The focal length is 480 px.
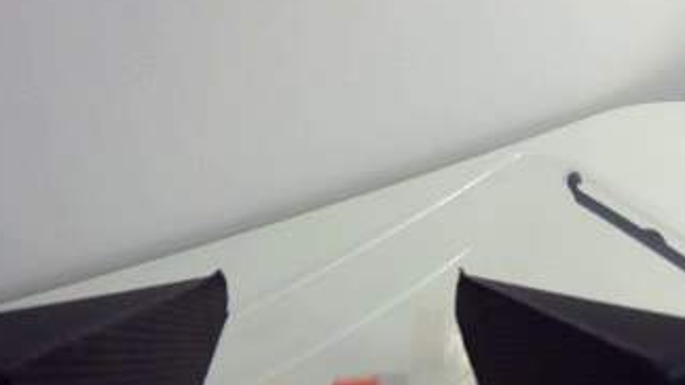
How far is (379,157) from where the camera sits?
523 mm

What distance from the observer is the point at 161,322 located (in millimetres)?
73

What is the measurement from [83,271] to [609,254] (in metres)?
0.481

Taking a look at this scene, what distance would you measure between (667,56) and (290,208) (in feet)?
2.145

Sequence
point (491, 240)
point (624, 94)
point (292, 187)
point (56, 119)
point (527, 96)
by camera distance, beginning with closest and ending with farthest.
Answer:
1. point (491, 240)
2. point (56, 119)
3. point (292, 187)
4. point (527, 96)
5. point (624, 94)

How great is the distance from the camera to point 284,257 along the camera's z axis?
465 mm

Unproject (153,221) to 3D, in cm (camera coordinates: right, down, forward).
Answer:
(-19.0, 3.1, 45.6)

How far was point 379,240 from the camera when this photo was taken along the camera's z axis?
8.62 inches

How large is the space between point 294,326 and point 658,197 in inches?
18.44

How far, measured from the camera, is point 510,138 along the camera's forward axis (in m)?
0.592

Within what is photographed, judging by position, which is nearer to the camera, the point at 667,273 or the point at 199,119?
the point at 667,273

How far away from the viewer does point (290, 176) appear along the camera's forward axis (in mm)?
490

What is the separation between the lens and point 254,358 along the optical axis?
0.202 meters

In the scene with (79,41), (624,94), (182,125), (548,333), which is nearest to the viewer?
(548,333)

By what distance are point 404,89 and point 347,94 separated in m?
0.064

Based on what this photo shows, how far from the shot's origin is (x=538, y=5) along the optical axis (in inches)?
19.09

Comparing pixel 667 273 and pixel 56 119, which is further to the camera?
pixel 56 119

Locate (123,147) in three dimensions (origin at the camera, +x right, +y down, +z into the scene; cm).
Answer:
(-19.7, -3.9, 39.9)

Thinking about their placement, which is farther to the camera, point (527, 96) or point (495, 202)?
point (527, 96)

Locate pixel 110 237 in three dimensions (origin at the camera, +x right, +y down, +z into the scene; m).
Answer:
(-0.235, 0.049, 0.447)

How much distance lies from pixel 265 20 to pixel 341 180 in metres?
0.200

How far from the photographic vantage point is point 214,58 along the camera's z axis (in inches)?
15.23

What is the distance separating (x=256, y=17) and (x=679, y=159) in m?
0.544
